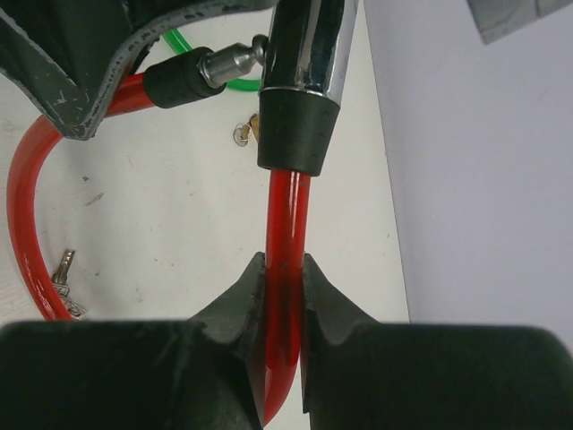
[request] How much more distant from the viewpoint is the spot at pixel (393,192) than the spot at pixel (244,240)? Reply in plain English.
[reply] My estimate is 284 mm.
[request] From this vantage point, how far off is the spot at pixel (111,173)? Reply in plain English.
[reply] Depth: 270 mm.
[request] I'm trying to figure out if the spot at pixel (158,215) or the spot at pixel (250,108) is closer to the camera. Which? Reply in plain English.
[reply] The closer one is the spot at pixel (158,215).
[request] Say which is nearer to the lens: the spot at pixel (243,184) or the spot at pixel (403,293). Reply in plain English.
[reply] That's the spot at pixel (243,184).
[request] what is distance between the spot at pixel (111,173) and the spot at pixel (243,184)
Reply in plain English.
[reply] I'd say 134 mm.
